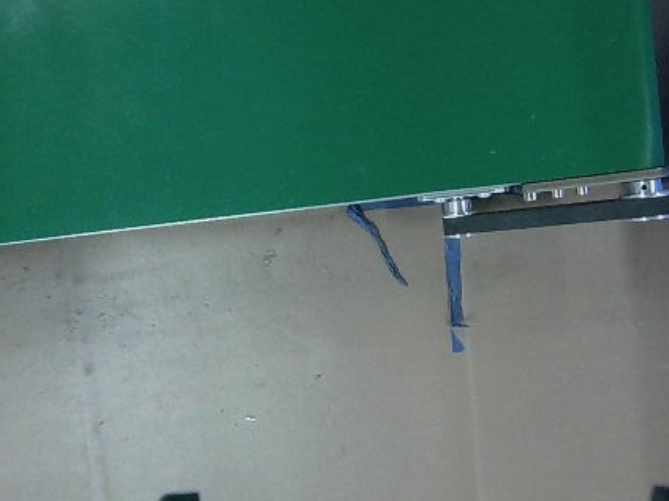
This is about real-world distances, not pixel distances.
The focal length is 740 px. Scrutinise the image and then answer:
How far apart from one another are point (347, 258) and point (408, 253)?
0.130ft

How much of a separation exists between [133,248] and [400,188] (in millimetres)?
190

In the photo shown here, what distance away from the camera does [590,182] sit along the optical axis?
1.260ft

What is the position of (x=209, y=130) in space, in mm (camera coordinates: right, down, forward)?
(-67, -65, 401)

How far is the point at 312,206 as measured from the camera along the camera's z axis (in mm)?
397

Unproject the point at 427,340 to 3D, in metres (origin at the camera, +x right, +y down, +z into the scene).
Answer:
(0.060, 0.058, 0.474)

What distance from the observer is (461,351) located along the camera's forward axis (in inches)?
18.62

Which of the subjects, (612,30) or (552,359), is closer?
(612,30)

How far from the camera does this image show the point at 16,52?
405 millimetres

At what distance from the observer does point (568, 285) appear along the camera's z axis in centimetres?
46.4

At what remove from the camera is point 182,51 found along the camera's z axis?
39.9cm

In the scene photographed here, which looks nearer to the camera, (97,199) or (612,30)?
(612,30)

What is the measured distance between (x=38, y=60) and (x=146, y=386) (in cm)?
21.4

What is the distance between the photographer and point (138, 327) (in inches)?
19.17

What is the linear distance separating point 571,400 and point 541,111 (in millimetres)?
195

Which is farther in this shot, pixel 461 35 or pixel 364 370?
pixel 364 370

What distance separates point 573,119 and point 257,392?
26.1cm

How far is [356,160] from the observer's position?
1.297 feet

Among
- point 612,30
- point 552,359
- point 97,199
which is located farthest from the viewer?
point 552,359

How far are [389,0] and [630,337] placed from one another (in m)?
0.258

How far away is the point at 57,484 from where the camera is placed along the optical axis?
0.501m

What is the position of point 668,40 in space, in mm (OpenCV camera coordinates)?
(207, -130, 445)

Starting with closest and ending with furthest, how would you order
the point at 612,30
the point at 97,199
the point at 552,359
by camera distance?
1. the point at 612,30
2. the point at 97,199
3. the point at 552,359
